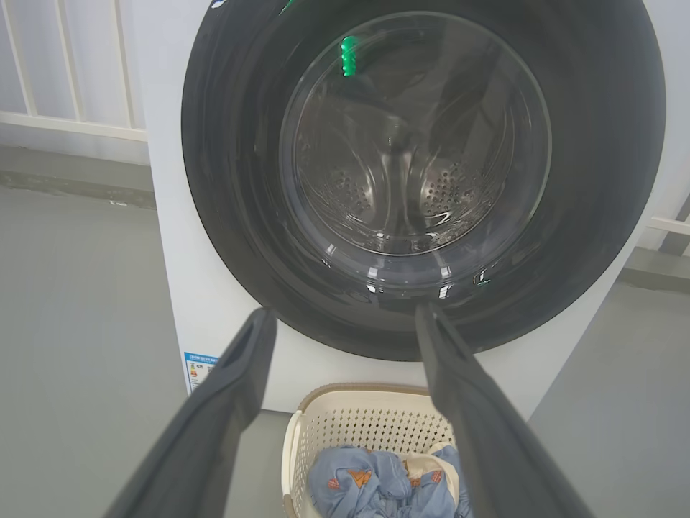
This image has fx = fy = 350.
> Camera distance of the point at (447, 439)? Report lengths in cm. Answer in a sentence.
Looking through the camera, the point at (447, 439) is about 55.3 cm away.
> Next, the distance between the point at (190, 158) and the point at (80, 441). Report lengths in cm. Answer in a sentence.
The point at (190, 158) and the point at (80, 441) sit about 48.6 cm from each other.
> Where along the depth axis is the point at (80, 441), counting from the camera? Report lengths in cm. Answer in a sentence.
The depth of the point at (80, 441) is 54.0 cm.
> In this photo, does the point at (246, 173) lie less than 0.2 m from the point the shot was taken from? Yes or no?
no
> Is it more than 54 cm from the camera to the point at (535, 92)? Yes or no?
no
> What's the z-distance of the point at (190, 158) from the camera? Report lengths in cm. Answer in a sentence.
The point at (190, 158) sits 36.1 cm from the camera.
